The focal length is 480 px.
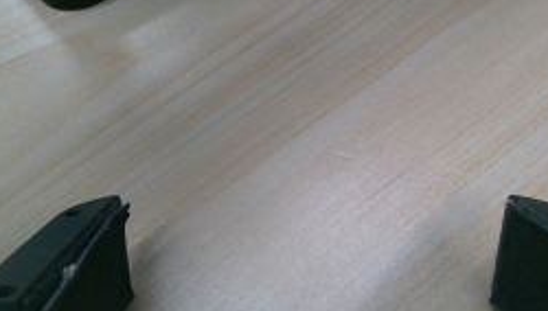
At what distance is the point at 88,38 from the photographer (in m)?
0.141

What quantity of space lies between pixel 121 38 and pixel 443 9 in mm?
97

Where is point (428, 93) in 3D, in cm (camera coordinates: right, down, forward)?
(4.2, -1.7, 13.2)

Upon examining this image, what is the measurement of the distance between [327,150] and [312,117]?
0.43 inches

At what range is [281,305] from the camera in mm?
100

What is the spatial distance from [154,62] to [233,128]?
0.106 ft

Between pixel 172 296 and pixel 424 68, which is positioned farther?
pixel 424 68

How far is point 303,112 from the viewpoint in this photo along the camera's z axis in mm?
128

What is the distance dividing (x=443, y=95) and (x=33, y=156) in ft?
0.357

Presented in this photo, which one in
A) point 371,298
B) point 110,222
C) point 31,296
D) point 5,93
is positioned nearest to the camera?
point 31,296

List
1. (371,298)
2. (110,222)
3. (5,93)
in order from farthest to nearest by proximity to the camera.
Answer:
1. (5,93)
2. (371,298)
3. (110,222)

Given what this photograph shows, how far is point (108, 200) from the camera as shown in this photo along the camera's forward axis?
0.085m

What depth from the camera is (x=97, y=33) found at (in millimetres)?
142

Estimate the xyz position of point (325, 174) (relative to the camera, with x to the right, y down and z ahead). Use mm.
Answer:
(13, 5, 118)

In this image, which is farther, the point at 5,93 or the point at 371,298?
the point at 5,93

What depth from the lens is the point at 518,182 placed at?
0.117 m

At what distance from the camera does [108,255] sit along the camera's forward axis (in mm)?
80

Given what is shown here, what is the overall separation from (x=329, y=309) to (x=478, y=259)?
0.036 meters

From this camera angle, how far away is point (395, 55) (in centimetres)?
13.9

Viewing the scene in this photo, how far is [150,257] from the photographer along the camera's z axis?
106mm

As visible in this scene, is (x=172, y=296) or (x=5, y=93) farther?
(x=5, y=93)

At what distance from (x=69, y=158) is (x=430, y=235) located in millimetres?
90

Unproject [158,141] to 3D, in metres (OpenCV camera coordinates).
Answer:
(-0.030, -0.003, 0.122)
